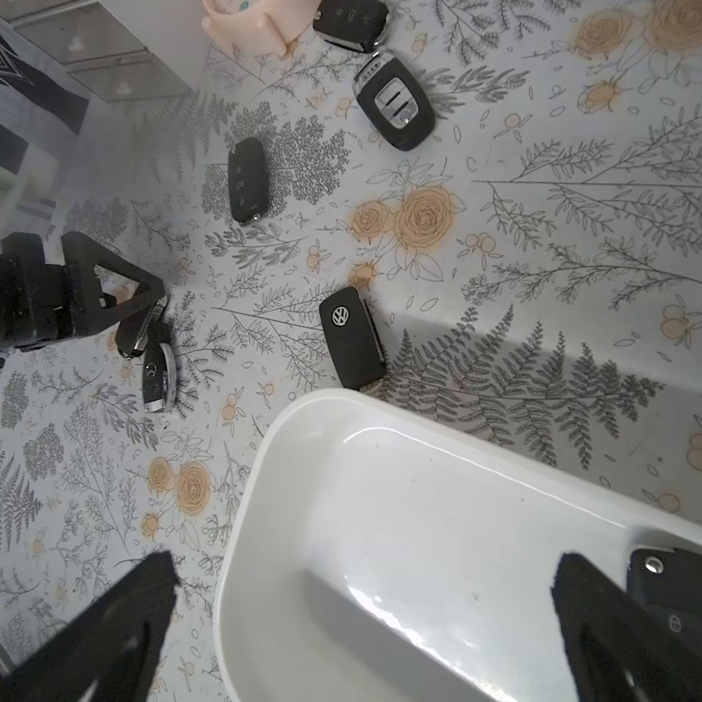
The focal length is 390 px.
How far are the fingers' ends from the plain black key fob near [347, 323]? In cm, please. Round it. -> 18 centimeters.
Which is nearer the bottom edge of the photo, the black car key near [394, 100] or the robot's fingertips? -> The robot's fingertips.
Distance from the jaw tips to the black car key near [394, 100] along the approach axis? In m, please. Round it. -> 0.26 meters.
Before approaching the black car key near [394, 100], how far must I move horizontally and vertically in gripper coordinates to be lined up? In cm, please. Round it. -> Right 2 centimeters / up 11 centimeters.
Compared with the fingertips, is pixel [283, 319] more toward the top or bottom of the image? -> Top.
